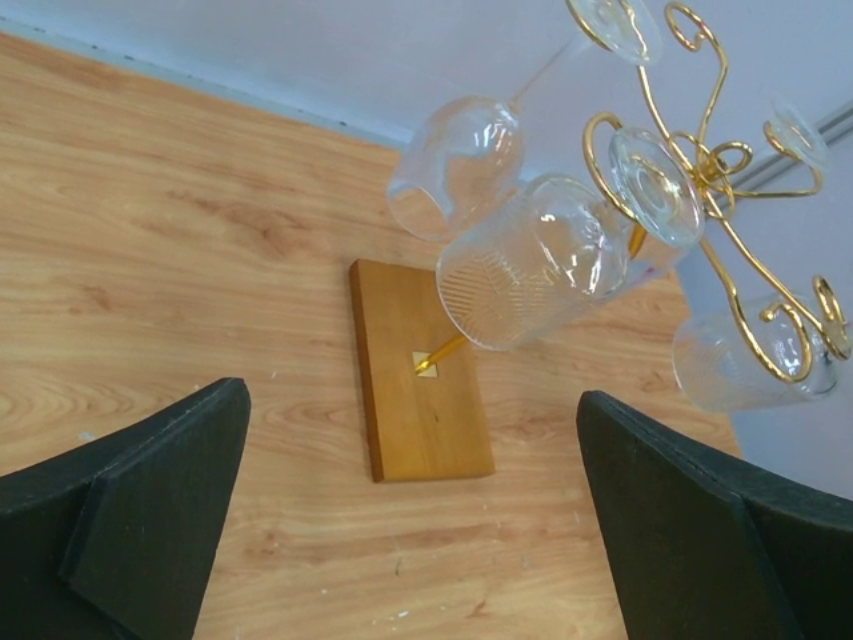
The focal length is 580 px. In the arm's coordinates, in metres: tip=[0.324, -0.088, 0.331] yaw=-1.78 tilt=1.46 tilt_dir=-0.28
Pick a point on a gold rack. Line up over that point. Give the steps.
Gold rack: pixel (711, 170)
Spot straight below the gripper: (173, 569)
Error right in the image ≈ 0.181 m
Error up in the image ≈ 0.178 m
Image right, in the arm's axes = (cos(yaw), sin(yaw)) = (cos(-1.78), sin(-1.78)) = (-0.208, -0.978)
Image up, in the arm's axes = (-sin(yaw), cos(yaw)) = (0.978, -0.208)
Move = error right · image right + error up · image up = 0.181 · (-0.208, -0.978) + 0.178 · (0.978, -0.208) = (0.136, -0.214) m
Goal = tip + move = (0.324, -0.088) + (0.136, -0.214) = (0.460, -0.302) m
Length of the move = √(0.136² + (-0.214)²) = 0.254 m
Lined up before moving (within 0.02 m)? 0.254 ≥ 0.02, so no
